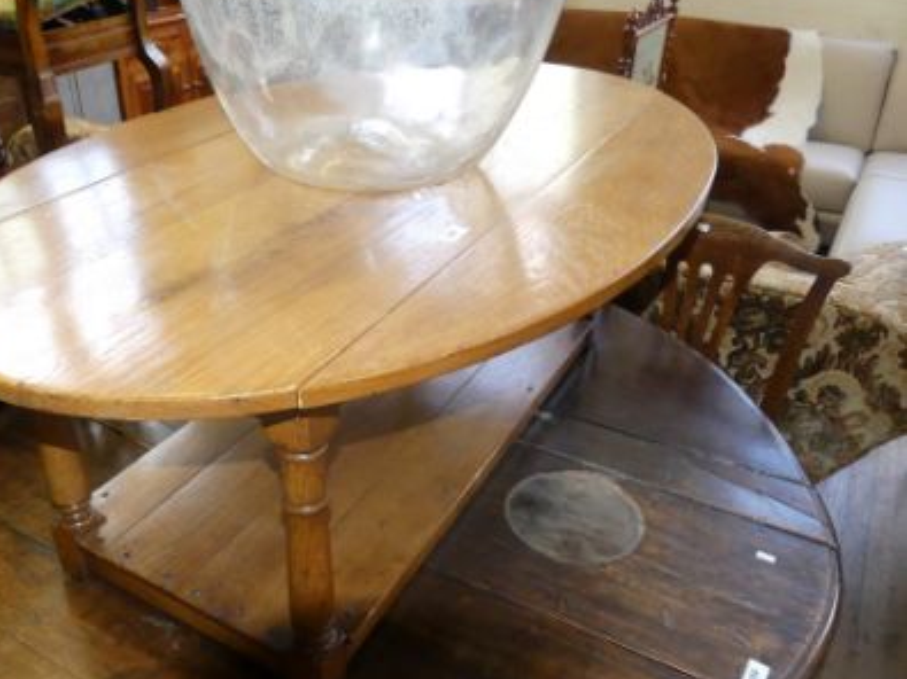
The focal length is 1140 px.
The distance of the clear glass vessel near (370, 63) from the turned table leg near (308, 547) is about 0.76 m.
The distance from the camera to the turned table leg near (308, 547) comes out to 1.31 m.
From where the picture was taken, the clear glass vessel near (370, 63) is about 1.69 m away.
